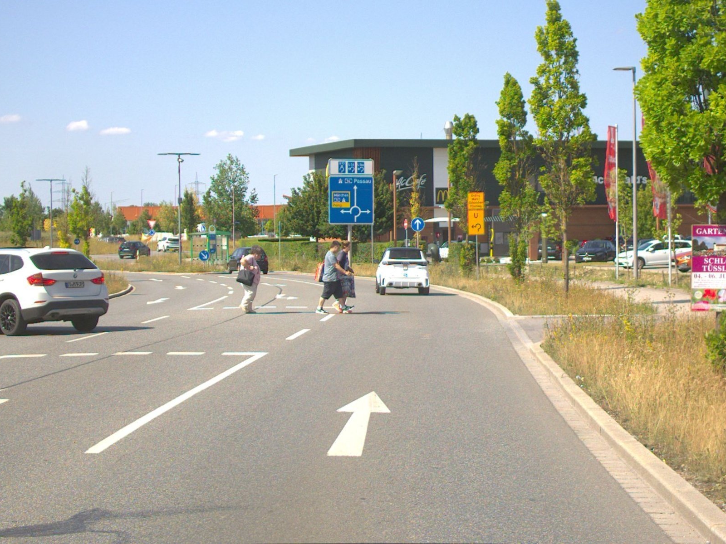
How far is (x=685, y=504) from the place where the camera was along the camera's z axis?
888cm

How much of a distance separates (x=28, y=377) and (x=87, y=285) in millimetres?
9790

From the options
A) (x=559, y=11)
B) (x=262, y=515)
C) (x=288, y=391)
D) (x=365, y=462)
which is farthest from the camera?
(x=559, y=11)

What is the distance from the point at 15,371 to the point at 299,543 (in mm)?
11546

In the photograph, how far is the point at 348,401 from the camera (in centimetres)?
1494

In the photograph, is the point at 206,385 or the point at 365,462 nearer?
the point at 365,462

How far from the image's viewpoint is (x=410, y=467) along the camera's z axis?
10594 millimetres

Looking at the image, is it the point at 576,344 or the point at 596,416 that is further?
the point at 576,344

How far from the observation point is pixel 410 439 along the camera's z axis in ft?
40.2

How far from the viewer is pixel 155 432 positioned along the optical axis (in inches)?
496

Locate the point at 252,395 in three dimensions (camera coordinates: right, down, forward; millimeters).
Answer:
(-1116, 1231, 15676)

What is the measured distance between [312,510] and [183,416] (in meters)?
4.84

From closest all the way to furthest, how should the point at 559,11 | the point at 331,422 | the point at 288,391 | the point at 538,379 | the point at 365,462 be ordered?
the point at 365,462 < the point at 331,422 < the point at 288,391 < the point at 538,379 < the point at 559,11

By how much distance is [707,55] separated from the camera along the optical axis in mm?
14798

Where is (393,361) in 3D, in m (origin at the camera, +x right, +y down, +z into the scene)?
(0.39, 1.16, 20.16)

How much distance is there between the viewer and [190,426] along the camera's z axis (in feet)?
42.3

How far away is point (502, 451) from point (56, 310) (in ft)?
55.4

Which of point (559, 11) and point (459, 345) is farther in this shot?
point (559, 11)

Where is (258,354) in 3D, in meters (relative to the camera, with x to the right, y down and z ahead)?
(-1.42, 1.12, 21.24)

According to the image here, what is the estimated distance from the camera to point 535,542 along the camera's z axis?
800 cm

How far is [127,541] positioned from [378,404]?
6934 mm

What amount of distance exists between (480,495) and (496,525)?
0.96m

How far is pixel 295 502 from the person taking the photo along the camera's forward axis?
9.15 meters
